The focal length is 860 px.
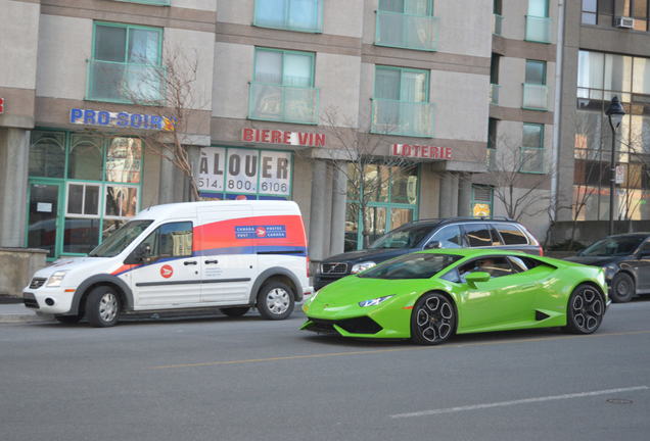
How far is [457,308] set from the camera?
37.2 ft

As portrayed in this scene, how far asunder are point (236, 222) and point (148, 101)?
11.1 m

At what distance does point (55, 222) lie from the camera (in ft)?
88.5

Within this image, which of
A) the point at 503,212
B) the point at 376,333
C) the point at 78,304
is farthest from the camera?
the point at 503,212

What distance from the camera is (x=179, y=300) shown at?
14.7 meters

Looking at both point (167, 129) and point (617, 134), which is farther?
point (617, 134)

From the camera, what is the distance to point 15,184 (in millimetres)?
24859

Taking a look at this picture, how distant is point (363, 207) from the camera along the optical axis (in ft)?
81.6

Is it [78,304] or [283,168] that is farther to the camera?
[283,168]

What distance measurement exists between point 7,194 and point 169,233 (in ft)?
39.3

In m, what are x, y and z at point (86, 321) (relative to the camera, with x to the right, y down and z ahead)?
(-4.26, 1.80, 15.37)

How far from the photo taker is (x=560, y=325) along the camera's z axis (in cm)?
1233

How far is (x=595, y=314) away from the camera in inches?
500

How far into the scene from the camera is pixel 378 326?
10891 mm

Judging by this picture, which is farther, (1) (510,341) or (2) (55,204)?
(2) (55,204)

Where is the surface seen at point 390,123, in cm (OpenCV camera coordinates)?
(226, -334, 2944)

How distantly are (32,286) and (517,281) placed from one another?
7.78 meters

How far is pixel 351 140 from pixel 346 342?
1754cm

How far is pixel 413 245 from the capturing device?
636 inches

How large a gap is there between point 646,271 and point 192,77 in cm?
1403

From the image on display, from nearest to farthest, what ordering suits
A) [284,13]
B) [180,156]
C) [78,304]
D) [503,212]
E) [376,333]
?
1. [376,333]
2. [78,304]
3. [180,156]
4. [284,13]
5. [503,212]

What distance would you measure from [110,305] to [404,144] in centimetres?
1714

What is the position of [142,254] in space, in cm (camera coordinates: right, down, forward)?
(-306, 57, 1441)
